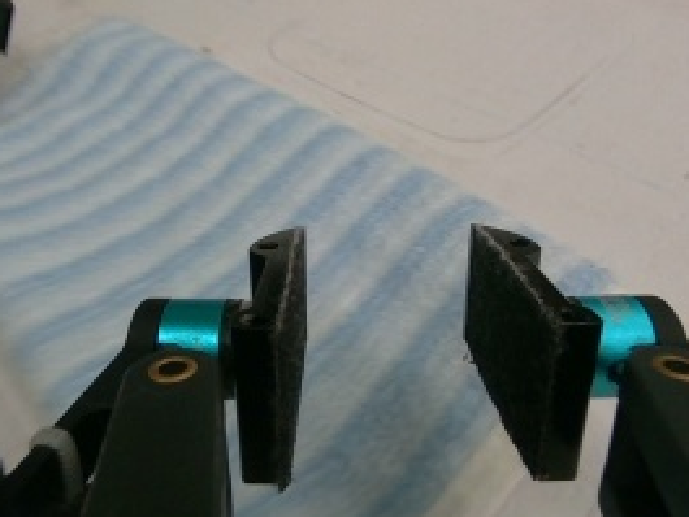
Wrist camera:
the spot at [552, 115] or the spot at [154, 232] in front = spot at [154, 232]
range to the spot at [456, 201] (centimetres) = 19.0
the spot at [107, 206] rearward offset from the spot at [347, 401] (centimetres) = 5.6
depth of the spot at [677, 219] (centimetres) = 18.5
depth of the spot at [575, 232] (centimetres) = 18.5
